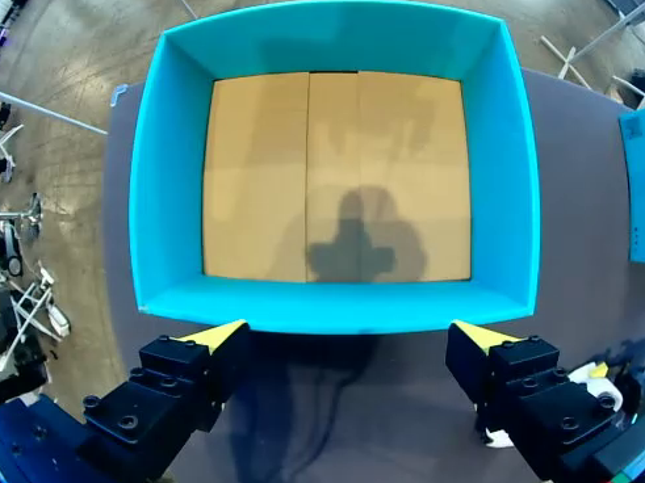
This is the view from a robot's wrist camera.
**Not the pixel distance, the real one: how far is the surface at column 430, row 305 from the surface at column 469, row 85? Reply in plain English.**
approx 28.0 cm

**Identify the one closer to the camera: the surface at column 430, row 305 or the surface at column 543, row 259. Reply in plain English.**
the surface at column 430, row 305

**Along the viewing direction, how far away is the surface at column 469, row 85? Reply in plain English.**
That's 28.3 cm.

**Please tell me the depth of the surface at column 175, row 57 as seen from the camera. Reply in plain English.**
Estimated at 23.8 cm.

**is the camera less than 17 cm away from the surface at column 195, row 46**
No.

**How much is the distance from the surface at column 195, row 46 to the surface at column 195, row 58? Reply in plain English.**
It's about 2.8 cm.

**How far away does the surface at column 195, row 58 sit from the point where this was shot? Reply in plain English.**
Looks like 27.0 cm.

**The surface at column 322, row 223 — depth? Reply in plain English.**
34.0 cm, roughly.

